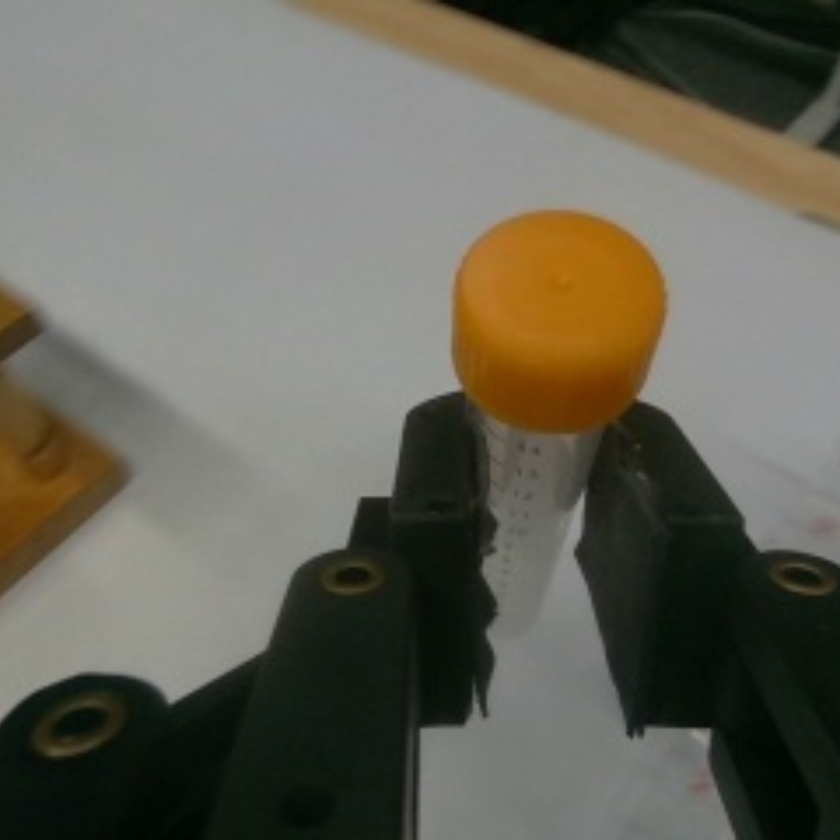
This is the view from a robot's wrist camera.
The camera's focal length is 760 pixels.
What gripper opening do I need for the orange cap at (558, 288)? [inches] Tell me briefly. Around 0.6 inches across.
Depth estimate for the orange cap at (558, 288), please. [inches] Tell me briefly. 2.3 inches.
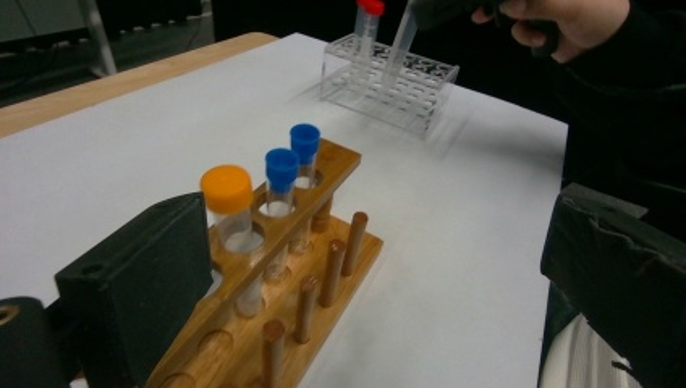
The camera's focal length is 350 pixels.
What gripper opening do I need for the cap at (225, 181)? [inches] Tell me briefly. Around 0.8 inches across.
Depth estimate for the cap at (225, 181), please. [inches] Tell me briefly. 5.7 inches.
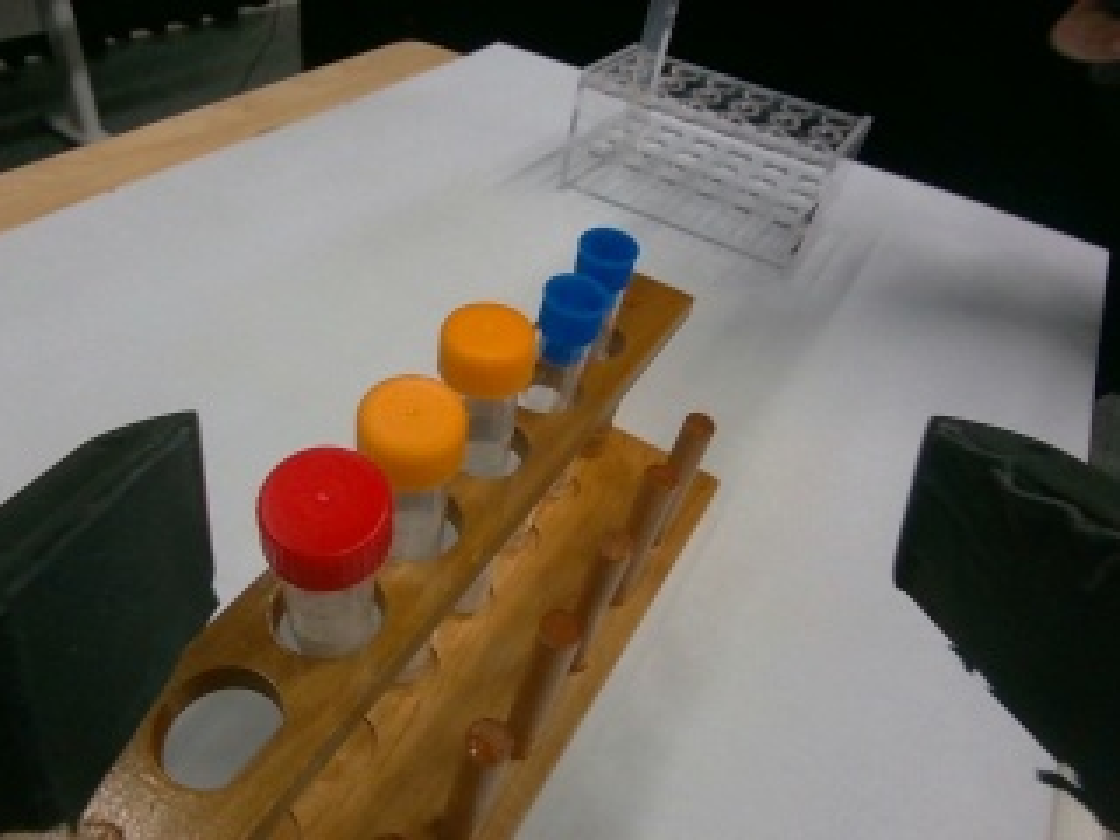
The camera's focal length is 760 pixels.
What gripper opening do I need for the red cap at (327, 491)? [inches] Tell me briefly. Around 0.8 inches across.
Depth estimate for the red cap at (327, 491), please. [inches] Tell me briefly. 4.7 inches.
